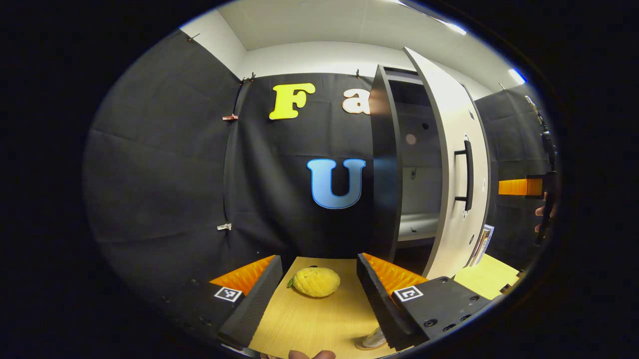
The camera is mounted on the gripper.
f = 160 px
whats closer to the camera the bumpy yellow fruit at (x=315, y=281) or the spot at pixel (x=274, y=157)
The bumpy yellow fruit at (x=315, y=281) is closer to the camera.
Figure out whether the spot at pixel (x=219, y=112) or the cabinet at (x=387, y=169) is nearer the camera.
the cabinet at (x=387, y=169)
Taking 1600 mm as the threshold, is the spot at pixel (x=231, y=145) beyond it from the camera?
No.
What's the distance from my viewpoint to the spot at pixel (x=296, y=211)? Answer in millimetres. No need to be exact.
The depth is 827 mm.
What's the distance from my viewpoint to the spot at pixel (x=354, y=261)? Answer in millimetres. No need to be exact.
Approximately 773 mm.
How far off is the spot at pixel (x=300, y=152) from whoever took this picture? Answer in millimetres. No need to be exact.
Roughly 827 mm.
